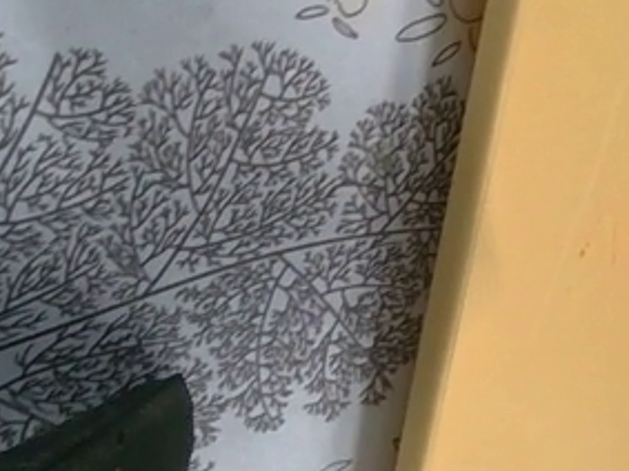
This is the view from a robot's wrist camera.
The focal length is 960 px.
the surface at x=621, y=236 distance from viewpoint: 198 millimetres
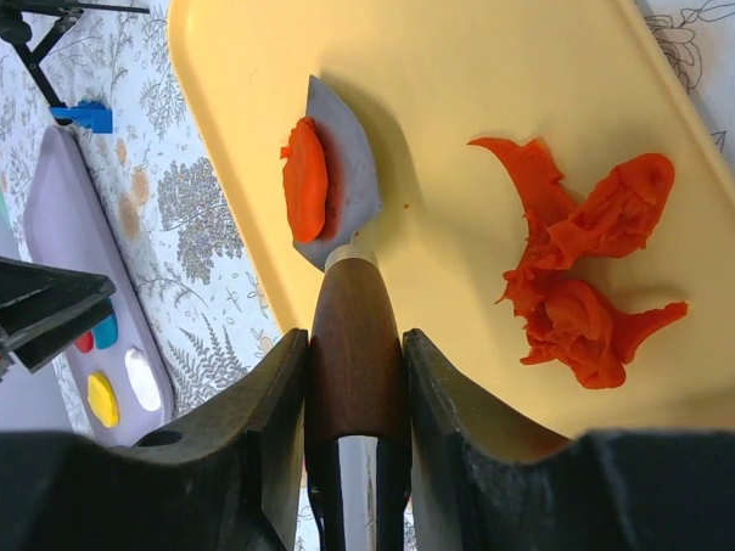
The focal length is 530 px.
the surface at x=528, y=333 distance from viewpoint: 190 millimetres
